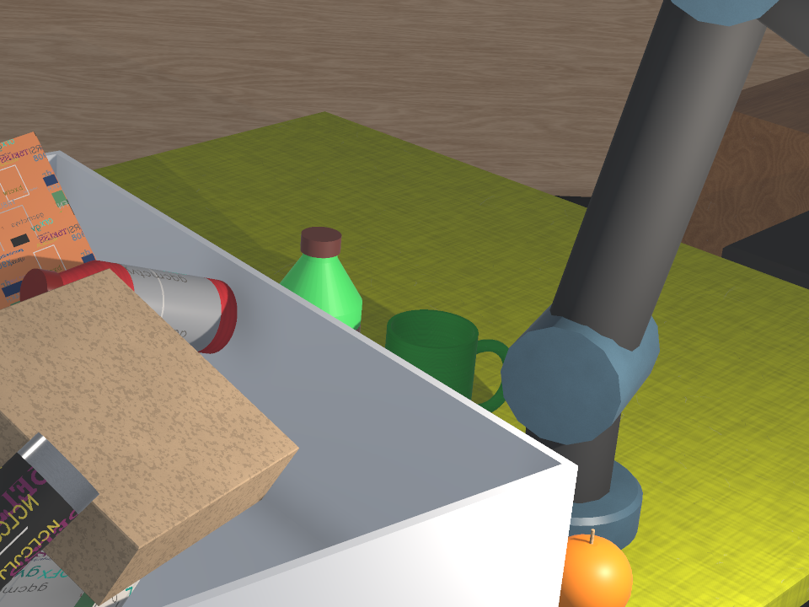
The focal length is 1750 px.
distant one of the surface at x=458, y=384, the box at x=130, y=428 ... The surface at x=458, y=384.
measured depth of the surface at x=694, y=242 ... 321 cm.
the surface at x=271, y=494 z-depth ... 126 cm.
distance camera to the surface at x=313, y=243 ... 128 cm.
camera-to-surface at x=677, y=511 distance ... 131 cm.
